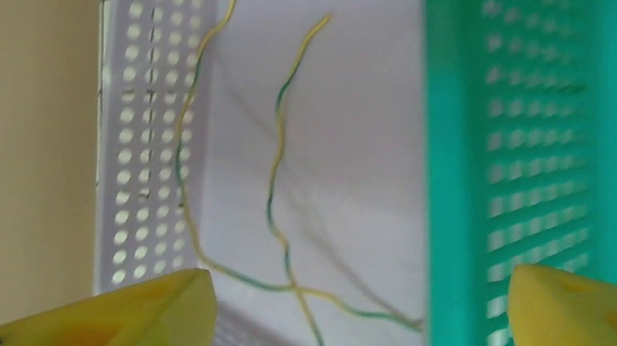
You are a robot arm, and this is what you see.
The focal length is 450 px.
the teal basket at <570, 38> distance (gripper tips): 5.5 inches
